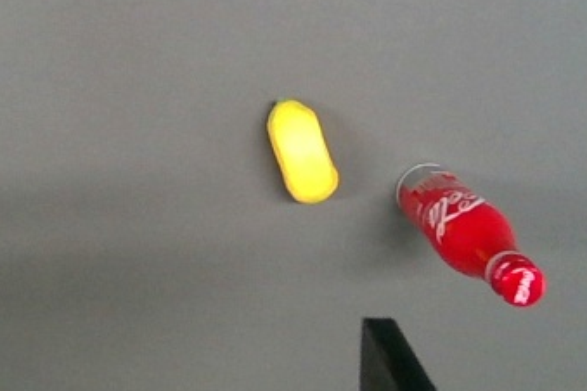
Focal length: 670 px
**The bottle at <470, 232> is how far from the camera? Give it in inches. Format: JSON**
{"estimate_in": 17.5}

**In which direction and by how much should the end effector translate sideways to align with the bottle at <470, 232>? Give it in inches. Format: JSON Positive means left.**
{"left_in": -7.5}

